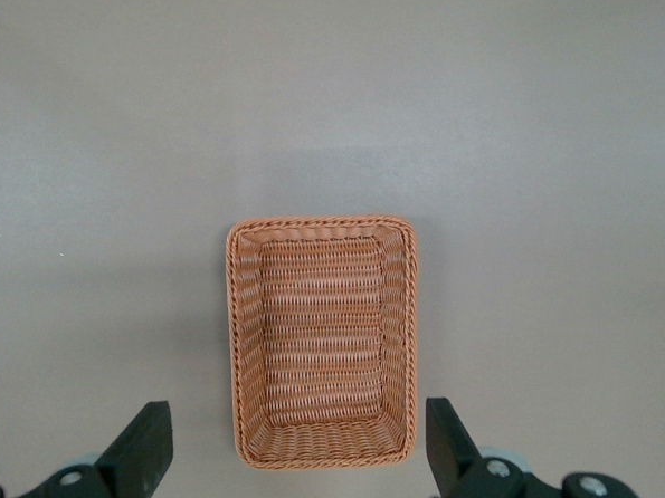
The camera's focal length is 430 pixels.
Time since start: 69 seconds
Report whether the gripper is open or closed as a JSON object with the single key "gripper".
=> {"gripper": "open"}
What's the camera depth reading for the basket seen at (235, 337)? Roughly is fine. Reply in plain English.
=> From the lens, the basket seen at (235, 337) is about 569 mm away.
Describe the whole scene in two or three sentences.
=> An empty, rectangular wicker basket sits on a plain grey surface, seen from above. Two black gripper fingers reach in from the bottom left and bottom right, spread wide apart. Nothing else is on the surface apart from a tiny pale speck on the left.
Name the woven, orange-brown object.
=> A wicker basket
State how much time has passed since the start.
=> 69 seconds have passed since the start.
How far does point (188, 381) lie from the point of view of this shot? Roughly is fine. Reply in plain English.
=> Relative to the camera, point (188, 381) sits at a depth of 628 mm.
